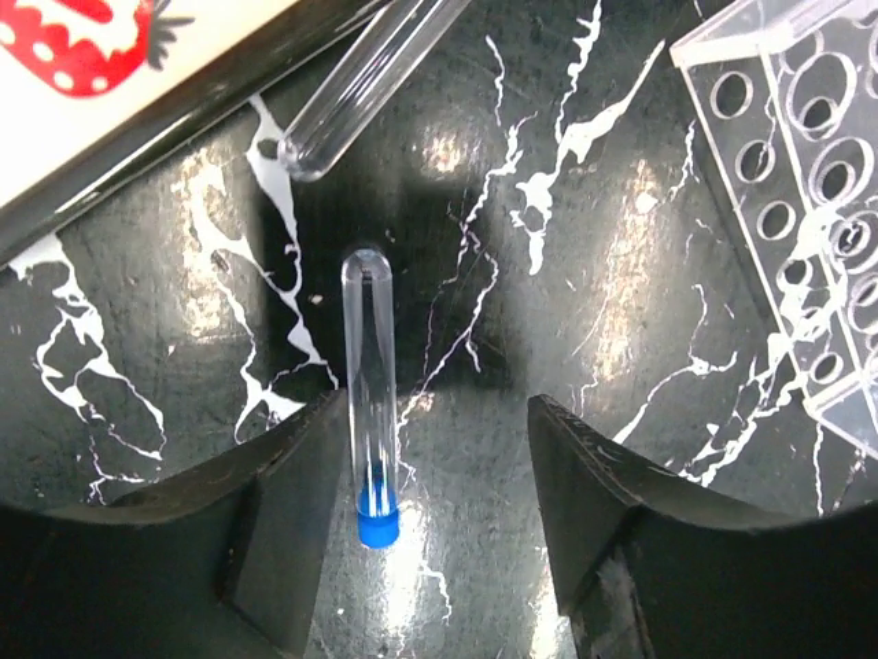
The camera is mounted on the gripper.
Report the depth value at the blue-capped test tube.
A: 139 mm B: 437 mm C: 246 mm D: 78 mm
A
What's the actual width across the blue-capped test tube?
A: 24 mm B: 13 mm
B
